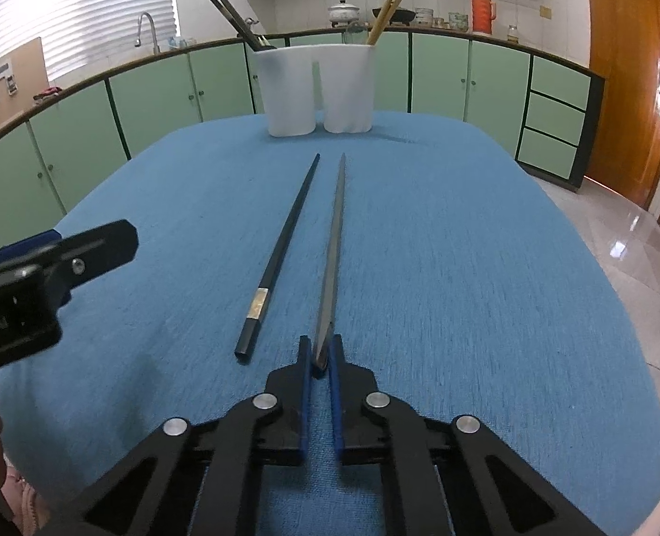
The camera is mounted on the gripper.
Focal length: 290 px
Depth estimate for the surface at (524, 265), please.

0.158 m

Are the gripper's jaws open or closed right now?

The gripper is nearly closed, with only a narrow gap between its jaws.

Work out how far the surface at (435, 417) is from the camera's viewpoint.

0.099 m

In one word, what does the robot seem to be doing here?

Grasping

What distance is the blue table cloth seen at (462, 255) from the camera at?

0.168 m

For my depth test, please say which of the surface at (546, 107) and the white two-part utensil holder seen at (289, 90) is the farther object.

the surface at (546, 107)

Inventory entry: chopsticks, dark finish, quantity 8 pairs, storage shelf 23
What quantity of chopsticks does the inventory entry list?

8 pairs

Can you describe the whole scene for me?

A dark gripper reaches over a blue-covered table where two dark chopsticks lie, one of them between its jaws. A white two-part holder with utensils stands at the far end of the table. Behind it is a kitchen with pale green cabinets, a sink tap and a window with blinds.

